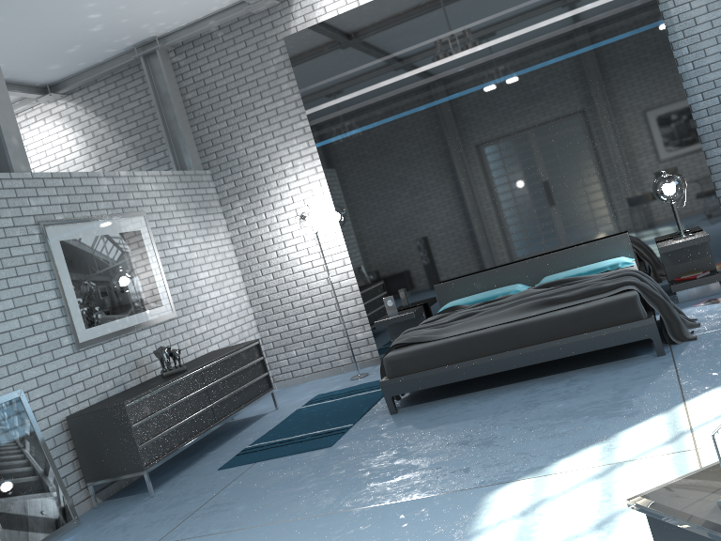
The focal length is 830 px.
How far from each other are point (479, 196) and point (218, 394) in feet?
10.2

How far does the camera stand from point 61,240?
248 inches

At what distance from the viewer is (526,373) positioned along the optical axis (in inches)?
242

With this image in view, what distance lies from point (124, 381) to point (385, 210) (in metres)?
3.12

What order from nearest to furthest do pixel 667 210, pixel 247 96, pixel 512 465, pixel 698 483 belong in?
pixel 698 483
pixel 512 465
pixel 667 210
pixel 247 96

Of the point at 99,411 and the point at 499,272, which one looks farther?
the point at 499,272

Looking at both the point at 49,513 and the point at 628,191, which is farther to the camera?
the point at 628,191

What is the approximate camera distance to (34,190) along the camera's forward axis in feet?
20.3

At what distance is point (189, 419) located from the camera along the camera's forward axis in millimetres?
6325

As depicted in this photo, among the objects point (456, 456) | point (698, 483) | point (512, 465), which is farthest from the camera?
point (456, 456)

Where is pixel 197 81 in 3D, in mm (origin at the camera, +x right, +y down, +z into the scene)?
(-1772, -2059, 8932)

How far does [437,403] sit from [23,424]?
284cm

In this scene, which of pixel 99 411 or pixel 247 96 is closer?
pixel 99 411

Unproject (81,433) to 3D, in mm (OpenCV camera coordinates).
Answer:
(-1960, 1144, 5769)

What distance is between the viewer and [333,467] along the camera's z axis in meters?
5.07

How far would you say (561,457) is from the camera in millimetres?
4029

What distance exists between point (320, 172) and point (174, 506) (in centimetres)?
429

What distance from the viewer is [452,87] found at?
7983 millimetres

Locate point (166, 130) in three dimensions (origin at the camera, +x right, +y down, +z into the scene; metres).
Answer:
(-2.09, -1.51, 8.83)

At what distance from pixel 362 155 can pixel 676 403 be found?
464 centimetres

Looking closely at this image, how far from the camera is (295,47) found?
27.6ft

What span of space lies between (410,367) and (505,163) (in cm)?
275

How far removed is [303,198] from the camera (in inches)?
344
